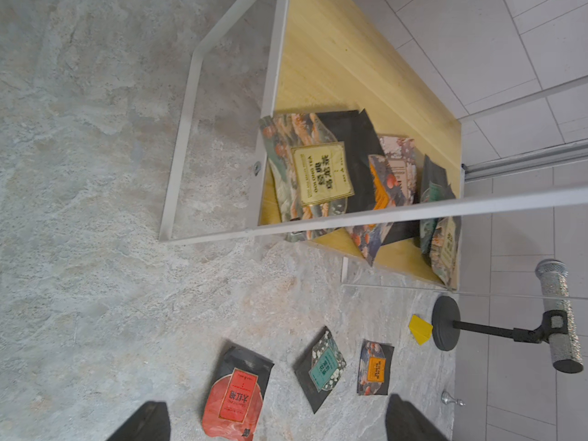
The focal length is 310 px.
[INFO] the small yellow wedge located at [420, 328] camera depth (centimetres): 59
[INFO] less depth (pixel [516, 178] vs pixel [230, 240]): pixel [230, 240]
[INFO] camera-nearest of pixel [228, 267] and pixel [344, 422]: pixel [228, 267]
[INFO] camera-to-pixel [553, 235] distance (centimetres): 70
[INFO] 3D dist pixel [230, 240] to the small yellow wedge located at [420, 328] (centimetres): 43
